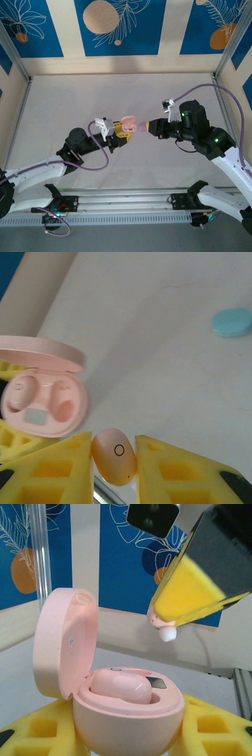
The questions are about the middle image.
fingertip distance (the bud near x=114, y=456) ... 12 millimetres.
